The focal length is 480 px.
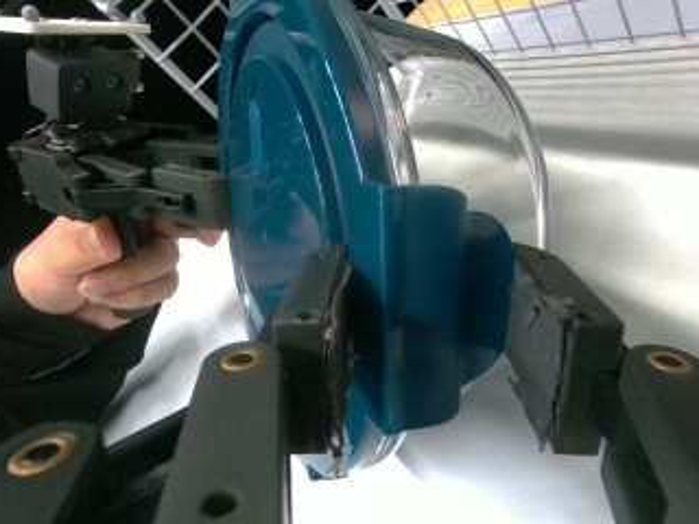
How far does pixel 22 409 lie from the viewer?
347 millimetres

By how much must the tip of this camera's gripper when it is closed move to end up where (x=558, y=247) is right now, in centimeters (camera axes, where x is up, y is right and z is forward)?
(1.2, 6.9, 7.7)

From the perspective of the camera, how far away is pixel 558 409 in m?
0.075

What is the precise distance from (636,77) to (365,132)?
0.198 metres

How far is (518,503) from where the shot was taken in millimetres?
154

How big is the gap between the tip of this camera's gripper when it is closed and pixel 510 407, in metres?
0.093

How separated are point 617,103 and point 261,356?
221 mm

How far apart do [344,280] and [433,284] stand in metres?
0.017

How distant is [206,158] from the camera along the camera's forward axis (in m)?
0.256

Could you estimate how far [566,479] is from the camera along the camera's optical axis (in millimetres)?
149

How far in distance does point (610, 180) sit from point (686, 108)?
0.043m

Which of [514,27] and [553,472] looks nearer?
[553,472]

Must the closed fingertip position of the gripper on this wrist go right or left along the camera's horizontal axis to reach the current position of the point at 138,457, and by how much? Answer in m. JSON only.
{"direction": "left", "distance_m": 0.044}

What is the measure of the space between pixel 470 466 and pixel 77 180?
0.643 ft

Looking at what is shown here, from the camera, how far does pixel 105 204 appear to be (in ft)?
0.686

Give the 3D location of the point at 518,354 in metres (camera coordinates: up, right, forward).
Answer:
(-0.018, 0.034, 0.092)

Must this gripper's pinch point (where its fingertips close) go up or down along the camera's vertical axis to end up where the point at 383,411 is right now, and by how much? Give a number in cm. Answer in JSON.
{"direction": "down", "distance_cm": 2.2}

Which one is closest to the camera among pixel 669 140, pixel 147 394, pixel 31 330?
pixel 669 140

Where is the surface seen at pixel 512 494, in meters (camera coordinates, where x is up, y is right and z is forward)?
(-0.079, 0.055, 0.157)

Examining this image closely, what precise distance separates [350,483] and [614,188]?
16.6 cm

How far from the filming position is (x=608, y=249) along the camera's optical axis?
0.172 meters

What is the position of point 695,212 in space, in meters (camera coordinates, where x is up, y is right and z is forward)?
(0.017, 0.121, 0.158)

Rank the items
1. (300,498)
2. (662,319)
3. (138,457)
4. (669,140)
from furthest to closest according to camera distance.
(300,498) → (669,140) → (662,319) → (138,457)

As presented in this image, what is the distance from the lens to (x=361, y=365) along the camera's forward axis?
0.094 m

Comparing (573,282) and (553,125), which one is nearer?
(573,282)

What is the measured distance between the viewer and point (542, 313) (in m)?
0.081

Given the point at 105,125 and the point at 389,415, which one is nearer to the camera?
the point at 389,415
